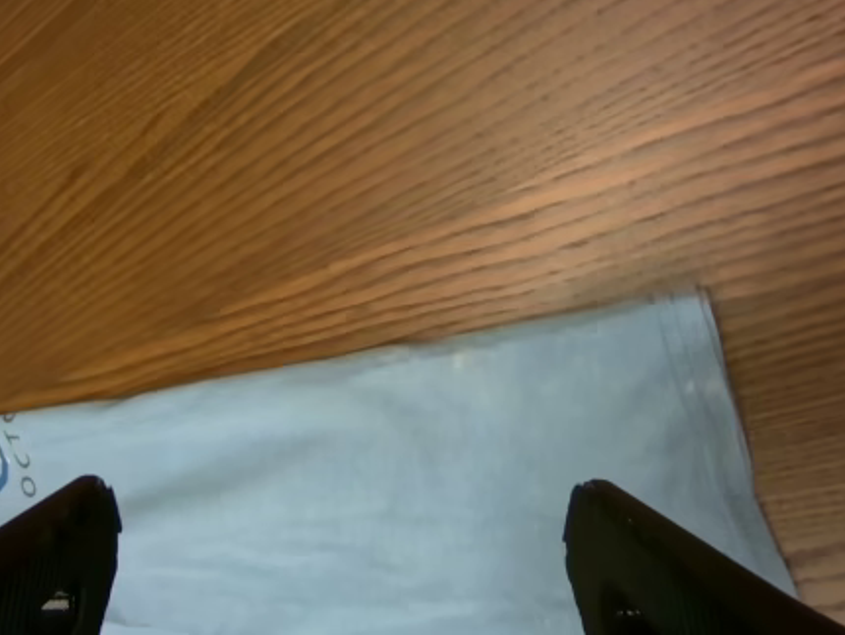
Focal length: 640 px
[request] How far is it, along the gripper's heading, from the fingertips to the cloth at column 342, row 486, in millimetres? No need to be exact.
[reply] Approx. 174mm
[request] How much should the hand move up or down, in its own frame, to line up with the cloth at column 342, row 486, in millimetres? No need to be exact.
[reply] 154mm down
